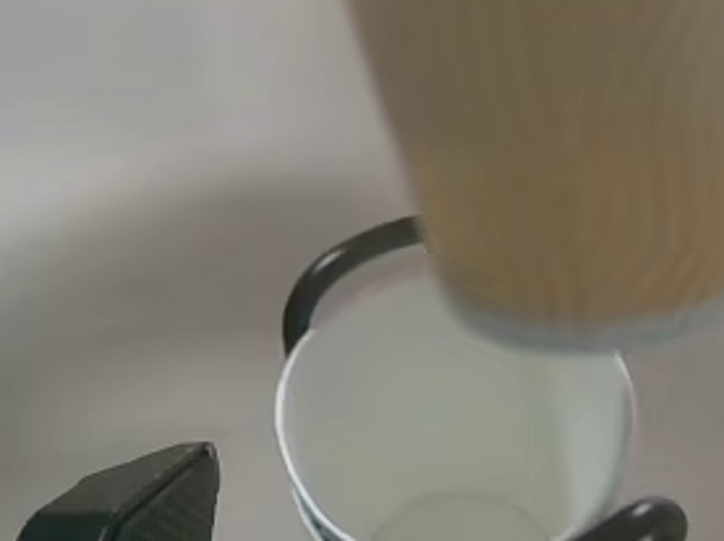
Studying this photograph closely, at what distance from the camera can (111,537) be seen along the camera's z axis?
74 mm

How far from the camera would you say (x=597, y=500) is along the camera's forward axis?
202mm

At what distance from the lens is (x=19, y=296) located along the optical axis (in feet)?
1.24

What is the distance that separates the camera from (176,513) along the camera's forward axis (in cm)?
8.9

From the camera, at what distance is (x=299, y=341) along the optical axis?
0.21m

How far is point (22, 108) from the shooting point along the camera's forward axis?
45.3 cm
